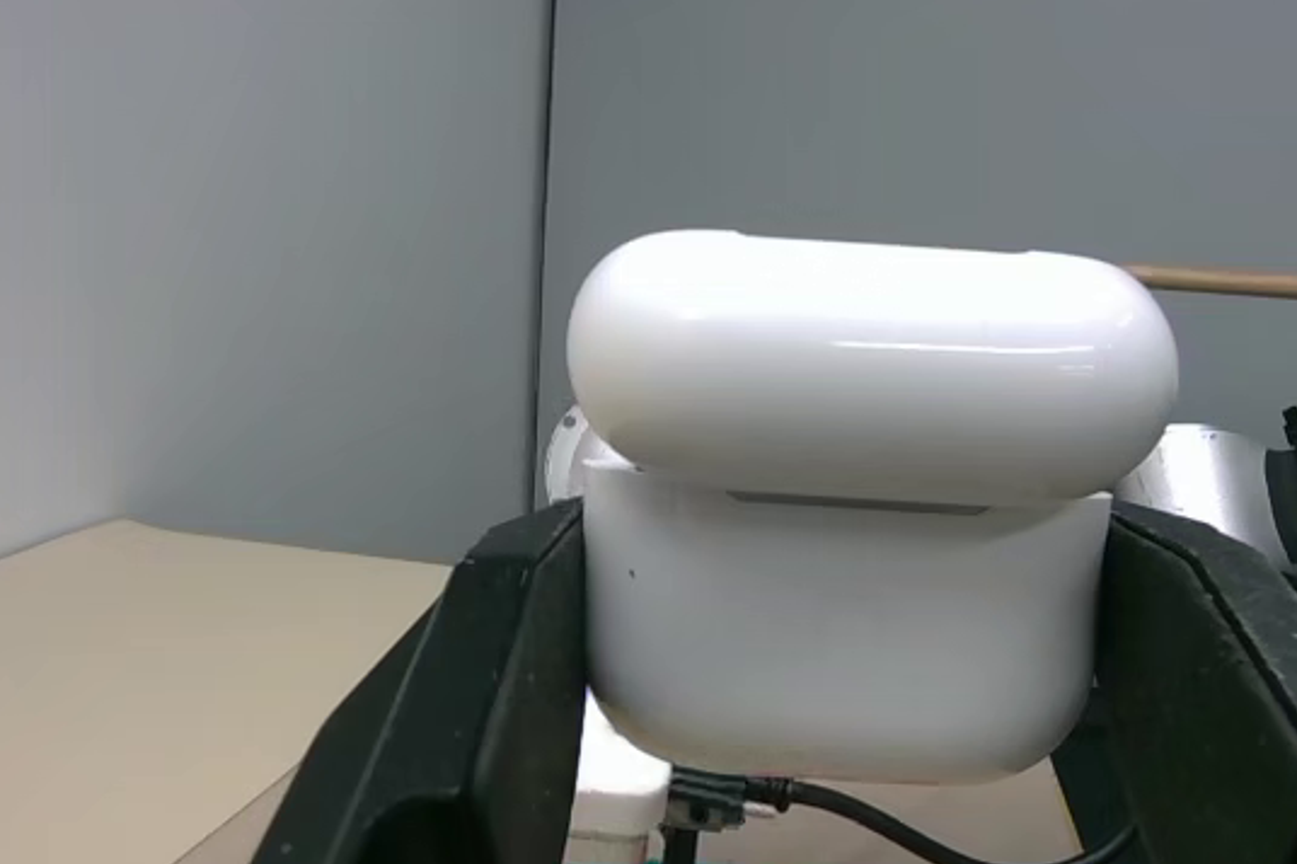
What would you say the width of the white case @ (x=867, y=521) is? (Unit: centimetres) In reality, the white case @ (x=867, y=521) is 4.8 cm wide.
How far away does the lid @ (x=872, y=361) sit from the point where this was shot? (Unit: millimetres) From the lens, the lid @ (x=872, y=361) is about 74 mm away.
